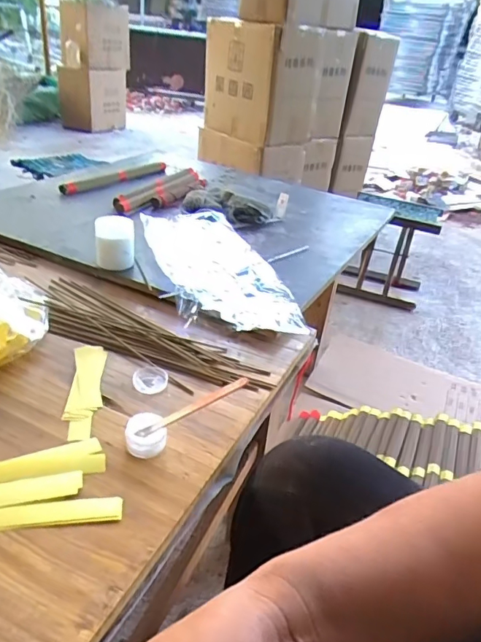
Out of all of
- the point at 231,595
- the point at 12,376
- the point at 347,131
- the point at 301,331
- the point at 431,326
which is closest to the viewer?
the point at 231,595

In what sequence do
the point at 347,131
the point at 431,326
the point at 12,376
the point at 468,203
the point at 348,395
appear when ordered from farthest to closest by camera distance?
the point at 468,203 > the point at 347,131 > the point at 431,326 > the point at 348,395 > the point at 12,376

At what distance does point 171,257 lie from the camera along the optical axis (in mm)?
710

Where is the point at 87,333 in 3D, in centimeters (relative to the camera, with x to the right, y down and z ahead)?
(-18.8, 1.5, 59.1)

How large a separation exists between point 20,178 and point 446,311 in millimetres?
2203

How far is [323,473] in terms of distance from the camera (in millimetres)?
406

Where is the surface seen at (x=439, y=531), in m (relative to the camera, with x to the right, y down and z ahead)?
(0.106, 0.112, 0.256)

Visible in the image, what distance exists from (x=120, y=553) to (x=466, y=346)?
53.06 inches

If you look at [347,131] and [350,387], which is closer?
[350,387]

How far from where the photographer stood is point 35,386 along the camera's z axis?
504 millimetres

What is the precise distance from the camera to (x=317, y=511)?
1.257 ft

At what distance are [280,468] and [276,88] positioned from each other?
5.804 feet

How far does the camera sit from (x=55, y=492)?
38.9 centimetres

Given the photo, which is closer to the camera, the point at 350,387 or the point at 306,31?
the point at 350,387

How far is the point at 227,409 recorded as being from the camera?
1.655 feet

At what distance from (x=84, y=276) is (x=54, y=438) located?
326 mm

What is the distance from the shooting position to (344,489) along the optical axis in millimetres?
397

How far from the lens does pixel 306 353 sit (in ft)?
2.072

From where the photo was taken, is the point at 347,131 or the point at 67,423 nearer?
the point at 67,423

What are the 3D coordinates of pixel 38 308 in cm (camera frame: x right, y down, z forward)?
(-24.8, -1.5, 59.1)

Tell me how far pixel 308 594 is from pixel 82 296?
1.743 ft

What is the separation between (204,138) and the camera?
6.702ft

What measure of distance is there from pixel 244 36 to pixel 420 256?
1.102m
